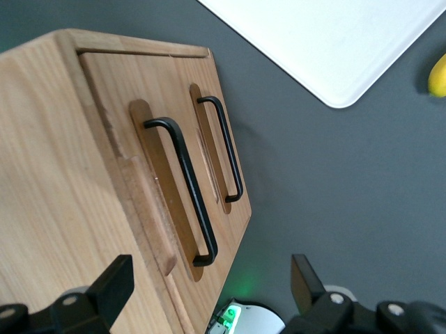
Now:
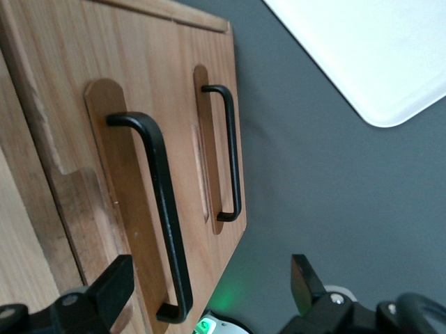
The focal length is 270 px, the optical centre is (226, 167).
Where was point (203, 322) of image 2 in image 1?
[229, 310]
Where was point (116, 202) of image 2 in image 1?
[156, 178]
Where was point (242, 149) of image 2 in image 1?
[237, 147]
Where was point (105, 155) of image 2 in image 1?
[146, 147]
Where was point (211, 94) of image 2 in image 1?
[204, 103]
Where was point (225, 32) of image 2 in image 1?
[207, 56]
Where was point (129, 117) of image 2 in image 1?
[157, 120]
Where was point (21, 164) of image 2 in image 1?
[105, 153]
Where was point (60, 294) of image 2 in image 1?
[133, 236]
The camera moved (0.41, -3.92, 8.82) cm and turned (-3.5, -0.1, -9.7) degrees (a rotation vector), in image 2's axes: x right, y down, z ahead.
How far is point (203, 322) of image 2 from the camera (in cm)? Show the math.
Match in image 1: (229, 310)
Lens distortion: small
Without the rotation = (229, 310) rotated by (3.5, 0.1, 9.7) degrees = (207, 288)
Disparity in y = 288 - 322 = -34 px
Pixels from centre = 288 - 167 = 121 px
Depth = (focal length * move down - pixels from centre * move ahead) / disparity = (270 * (-3.92) - 121 * 8.82) / (-34) = (-1058.4 - 1067.22) / (-34) = -2125.62 / (-34) = 62.5 cm
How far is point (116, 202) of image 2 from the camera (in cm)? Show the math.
Match in image 1: (156, 178)
Lens distortion: small
Without the rotation = (156, 178) rotated by (3.5, 0.1, 9.7) degrees = (157, 150)
Disparity in y = 150 - 202 = -52 px
Pixels from centre = 150 - 167 = -17 px
Depth = (focal length * move down - pixels from centre * move ahead) / disparity = (270 * (-3.92) - (-17) * 8.82) / (-52) = (-1058.4 - (-149.94)) / (-52) = -908.46 / (-52) = 17.5 cm
